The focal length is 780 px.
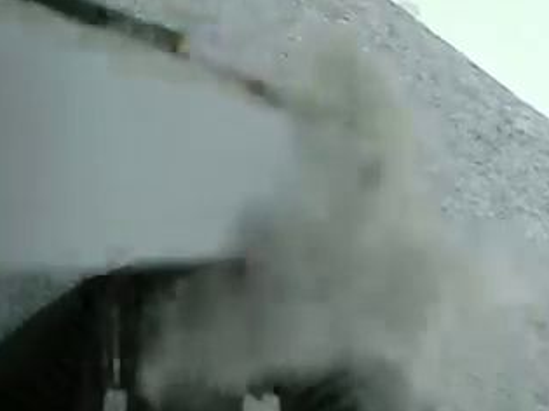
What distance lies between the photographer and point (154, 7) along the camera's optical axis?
0.354 metres

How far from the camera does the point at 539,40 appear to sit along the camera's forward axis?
0.430 metres

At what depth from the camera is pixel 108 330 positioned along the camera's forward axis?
11.4 centimetres

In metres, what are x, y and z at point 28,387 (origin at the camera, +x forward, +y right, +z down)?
(0.095, -0.029, 0.022)

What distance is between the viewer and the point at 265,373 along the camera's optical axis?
0.109 meters

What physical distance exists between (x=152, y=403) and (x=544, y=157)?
0.340 meters

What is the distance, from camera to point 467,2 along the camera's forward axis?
44.2 cm

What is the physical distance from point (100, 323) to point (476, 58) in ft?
1.252

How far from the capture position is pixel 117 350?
0.115 m

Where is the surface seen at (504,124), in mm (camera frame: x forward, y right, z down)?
(421, 122, -43)

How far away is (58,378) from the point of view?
9.8cm

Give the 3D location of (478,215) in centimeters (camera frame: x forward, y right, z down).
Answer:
(35.4, 9.0, 0.4)

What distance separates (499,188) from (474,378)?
4.69 inches

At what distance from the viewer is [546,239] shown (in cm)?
36.4

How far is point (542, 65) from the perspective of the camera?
0.435m
